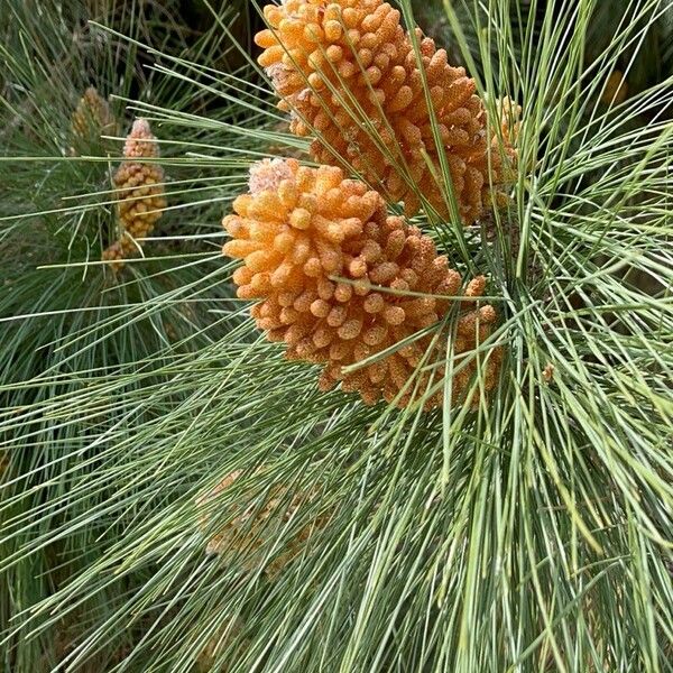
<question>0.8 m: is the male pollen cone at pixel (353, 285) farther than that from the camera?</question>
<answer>no</answer>
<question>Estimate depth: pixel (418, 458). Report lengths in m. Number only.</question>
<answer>0.484</answer>
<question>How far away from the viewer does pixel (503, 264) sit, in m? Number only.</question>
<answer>0.492</answer>
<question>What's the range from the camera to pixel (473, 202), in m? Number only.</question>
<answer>0.493</answer>
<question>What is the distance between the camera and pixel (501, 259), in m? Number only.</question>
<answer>0.490</answer>
